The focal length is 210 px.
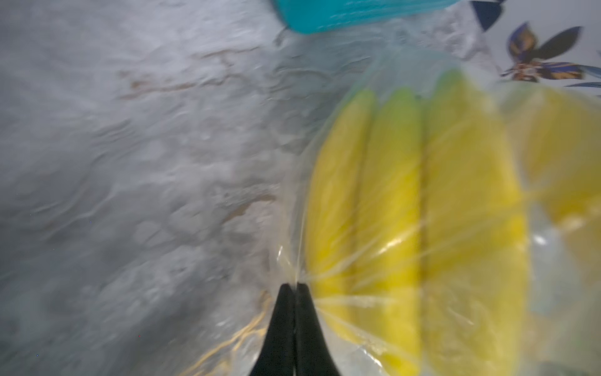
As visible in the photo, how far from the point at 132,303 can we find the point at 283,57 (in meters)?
0.16

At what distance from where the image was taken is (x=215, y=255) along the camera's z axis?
0.377ft

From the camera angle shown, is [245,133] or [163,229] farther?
[245,133]

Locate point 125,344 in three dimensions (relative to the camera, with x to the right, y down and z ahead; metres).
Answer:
(-0.075, 0.069, 0.093)

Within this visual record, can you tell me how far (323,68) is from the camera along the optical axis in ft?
0.56

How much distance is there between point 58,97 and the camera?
0.09 metres

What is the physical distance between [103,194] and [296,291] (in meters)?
0.10

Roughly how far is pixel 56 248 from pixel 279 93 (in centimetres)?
13.6

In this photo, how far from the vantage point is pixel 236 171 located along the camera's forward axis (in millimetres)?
127

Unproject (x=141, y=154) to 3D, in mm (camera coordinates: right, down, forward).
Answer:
(-78, -11, 105)

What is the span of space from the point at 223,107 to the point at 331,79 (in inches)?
3.72

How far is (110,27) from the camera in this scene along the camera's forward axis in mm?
106

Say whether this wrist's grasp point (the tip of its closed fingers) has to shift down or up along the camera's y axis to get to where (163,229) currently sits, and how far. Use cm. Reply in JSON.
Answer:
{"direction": "up", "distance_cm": 2.6}

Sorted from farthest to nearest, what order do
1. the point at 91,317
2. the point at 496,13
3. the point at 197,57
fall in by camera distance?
the point at 496,13, the point at 197,57, the point at 91,317

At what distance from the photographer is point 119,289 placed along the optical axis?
0.09 m

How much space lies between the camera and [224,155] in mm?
125

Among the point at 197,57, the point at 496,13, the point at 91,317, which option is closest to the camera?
the point at 91,317

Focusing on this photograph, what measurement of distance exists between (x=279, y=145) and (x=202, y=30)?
0.262ft

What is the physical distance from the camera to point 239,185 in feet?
0.41

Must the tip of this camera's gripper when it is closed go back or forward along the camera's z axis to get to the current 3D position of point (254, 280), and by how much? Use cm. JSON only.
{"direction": "forward", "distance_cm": 2.8}

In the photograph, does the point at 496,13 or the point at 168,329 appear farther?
the point at 496,13

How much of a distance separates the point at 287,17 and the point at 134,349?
198 mm

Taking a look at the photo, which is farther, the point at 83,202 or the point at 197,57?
the point at 197,57

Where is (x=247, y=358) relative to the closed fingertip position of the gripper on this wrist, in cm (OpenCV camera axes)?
(-2.7, 4.3, 2.0)

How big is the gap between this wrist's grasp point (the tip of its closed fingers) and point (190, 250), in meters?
0.06

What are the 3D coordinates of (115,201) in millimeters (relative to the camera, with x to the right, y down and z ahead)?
(-84, 10, 98)

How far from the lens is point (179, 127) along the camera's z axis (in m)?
0.12
